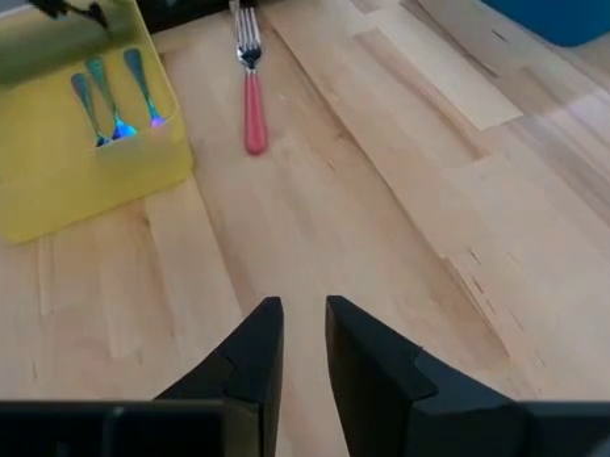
[request] Should the gripper move right or left so that it ends up farther from the red-handled fork at (249, 43)?
[reply] Right
[request] In the camera image, is the red-handled fork at (249, 43) up or down from the red handle at (254, 113)?
[reply] Up
[request] From the gripper, is the red handle at (254, 113) toward the left or right edge of the image?
[reply] Left
